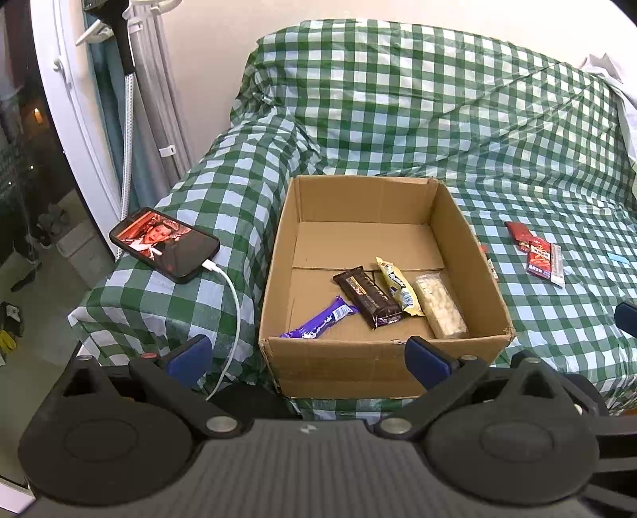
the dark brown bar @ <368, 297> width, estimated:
46mm
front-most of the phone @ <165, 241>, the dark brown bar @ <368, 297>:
the phone
